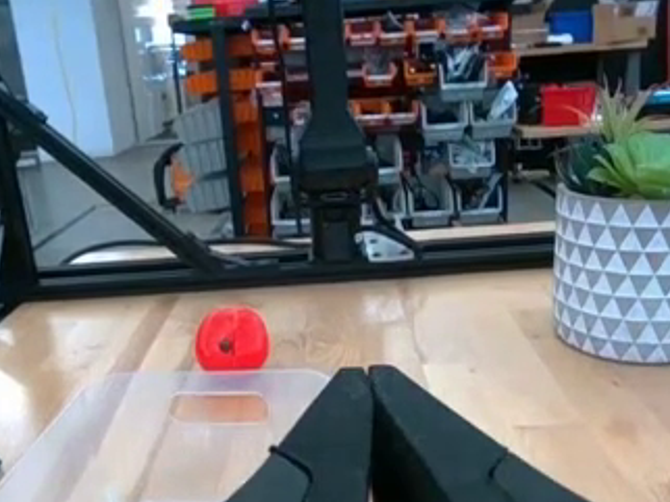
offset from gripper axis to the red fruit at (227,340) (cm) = 6.6 to the left, then 17.3 down
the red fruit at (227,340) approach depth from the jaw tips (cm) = 37.7
